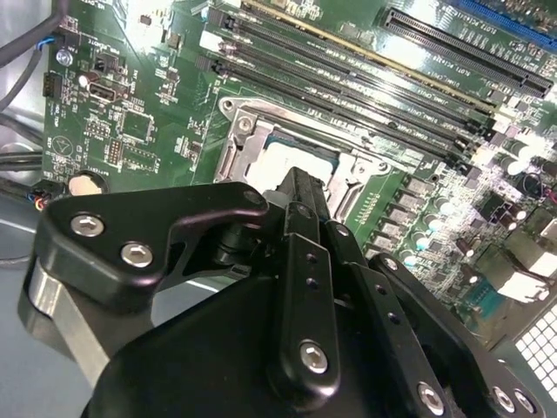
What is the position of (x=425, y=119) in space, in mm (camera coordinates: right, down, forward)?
(81, -48, 187)

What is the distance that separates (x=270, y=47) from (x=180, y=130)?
0.222 feet

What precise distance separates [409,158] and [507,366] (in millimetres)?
143

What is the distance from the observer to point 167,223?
0.268 ft

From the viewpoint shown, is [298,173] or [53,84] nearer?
[298,173]

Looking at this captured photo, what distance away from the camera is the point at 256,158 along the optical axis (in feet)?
0.64

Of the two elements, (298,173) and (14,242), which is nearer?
(298,173)

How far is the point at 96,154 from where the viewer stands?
0.21m

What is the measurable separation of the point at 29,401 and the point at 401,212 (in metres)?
0.21

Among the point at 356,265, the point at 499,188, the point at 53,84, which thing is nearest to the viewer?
the point at 356,265

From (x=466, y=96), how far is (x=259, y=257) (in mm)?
147

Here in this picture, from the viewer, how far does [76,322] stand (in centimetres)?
6.5

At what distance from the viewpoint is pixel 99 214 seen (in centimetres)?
7.4

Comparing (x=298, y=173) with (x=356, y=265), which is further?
(x=298, y=173)

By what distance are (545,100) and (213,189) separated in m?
0.19

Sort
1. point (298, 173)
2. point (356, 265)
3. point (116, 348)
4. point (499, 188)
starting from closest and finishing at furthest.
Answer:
point (116, 348), point (356, 265), point (298, 173), point (499, 188)

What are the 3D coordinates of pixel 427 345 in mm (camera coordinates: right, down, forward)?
(43, 40, 99)

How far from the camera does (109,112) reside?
0.19 m

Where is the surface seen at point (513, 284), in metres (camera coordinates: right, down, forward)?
(0.140, 0.046, 0.201)

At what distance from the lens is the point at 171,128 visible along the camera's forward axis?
0.20 m

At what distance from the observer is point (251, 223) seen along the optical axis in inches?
4.20

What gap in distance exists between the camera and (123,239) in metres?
0.07

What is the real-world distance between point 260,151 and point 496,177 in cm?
14.0
